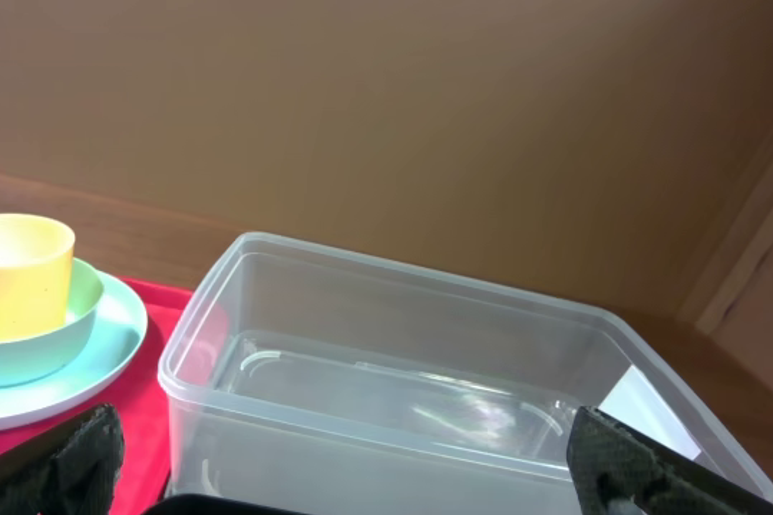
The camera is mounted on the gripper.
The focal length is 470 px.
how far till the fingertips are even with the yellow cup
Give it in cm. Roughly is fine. Approx. 20 cm.
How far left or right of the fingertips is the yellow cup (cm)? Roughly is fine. Roughly 23 cm left.
